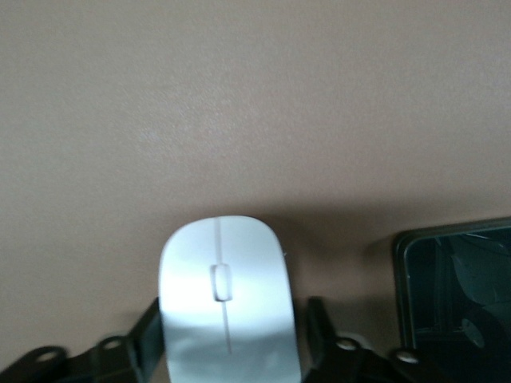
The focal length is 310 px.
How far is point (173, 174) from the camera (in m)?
0.151
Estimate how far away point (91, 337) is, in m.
0.158
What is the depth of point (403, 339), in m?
0.153
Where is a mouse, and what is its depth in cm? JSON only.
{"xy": [226, 303], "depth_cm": 13.3}
